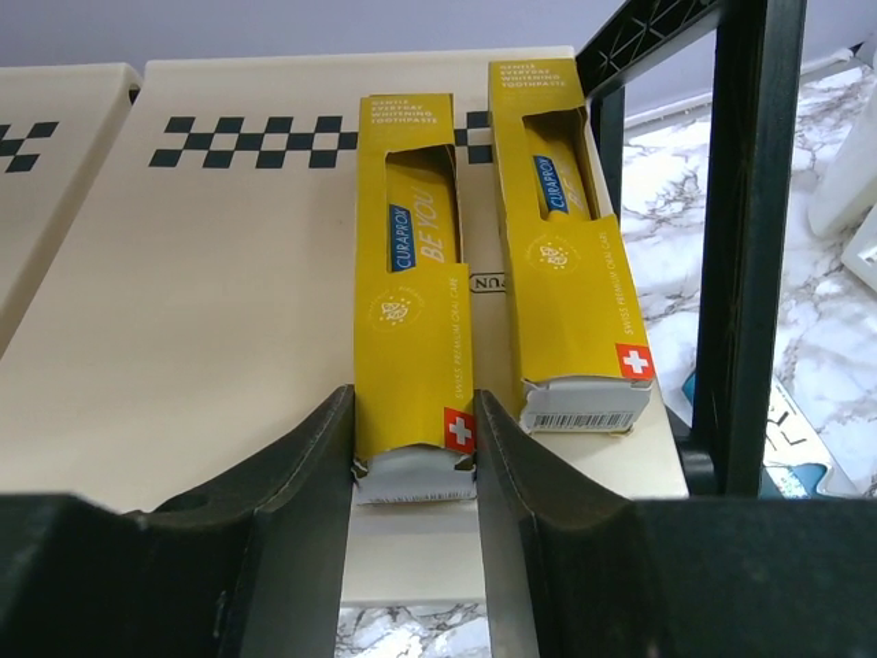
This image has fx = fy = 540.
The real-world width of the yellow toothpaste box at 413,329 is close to 3.2 centimetres.
